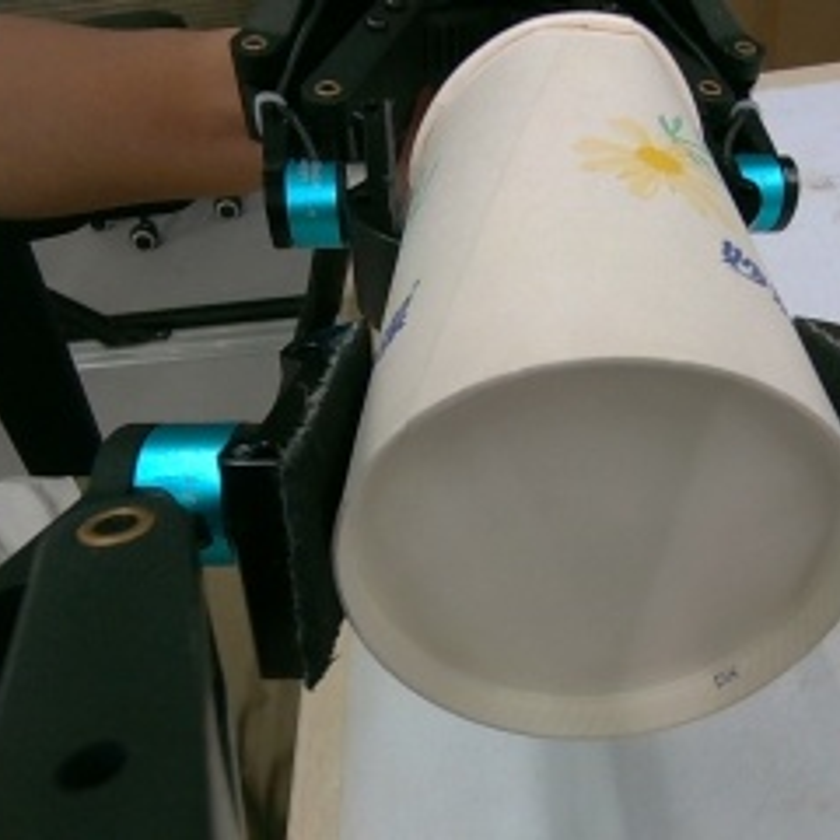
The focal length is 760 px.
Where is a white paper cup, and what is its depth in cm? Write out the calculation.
Pixel: (607, 526)
Edges: (347, 493), (770, 297)
Span in pixels = √((770 − 347)² + (493 − 297)²) = 466 px
True span ≈ 4.9 cm
Depth = focal length × true span ÷ span in pixels = 760 × 4.9 ÷ 466 = 8.0 cm
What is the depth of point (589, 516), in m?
0.08
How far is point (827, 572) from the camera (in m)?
0.08
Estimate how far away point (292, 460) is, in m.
0.07
